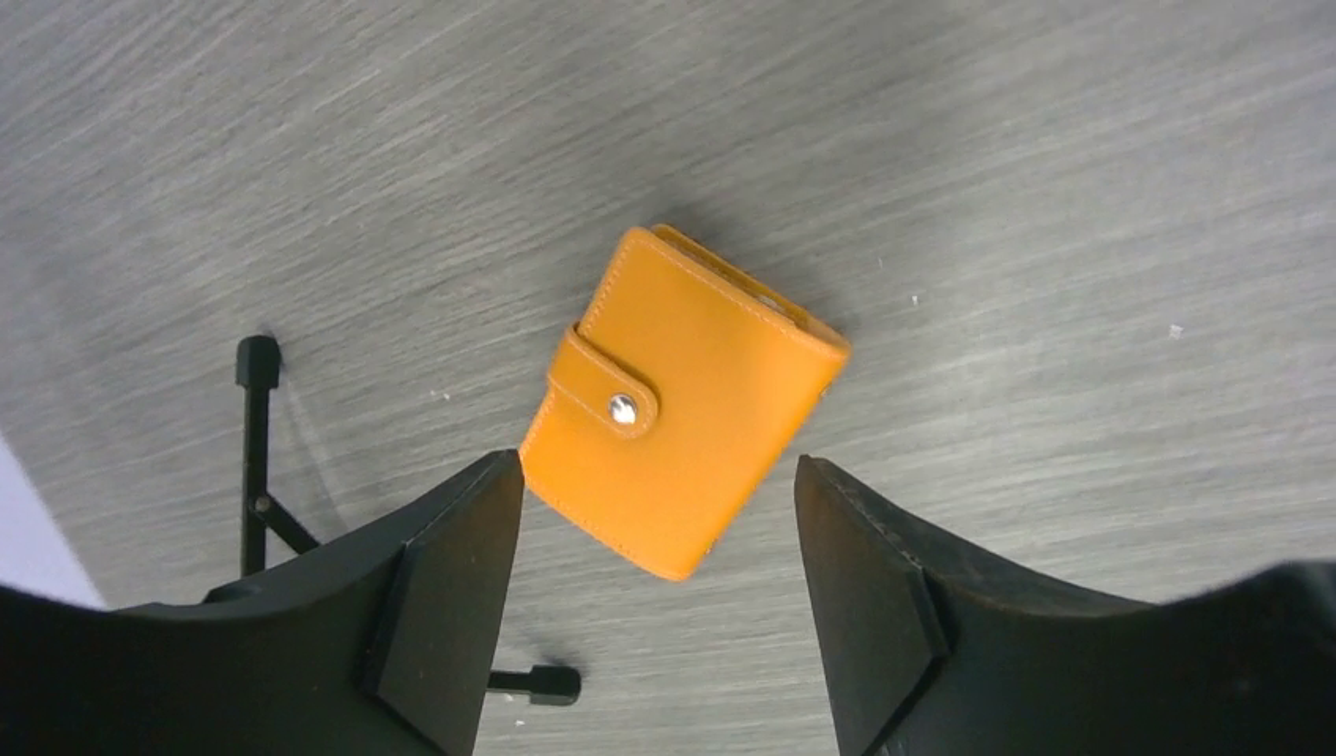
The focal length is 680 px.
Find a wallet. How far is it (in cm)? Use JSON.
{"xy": [693, 370], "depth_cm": 21.4}
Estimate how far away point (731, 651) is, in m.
0.27
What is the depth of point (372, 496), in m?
0.30
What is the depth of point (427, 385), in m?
0.27
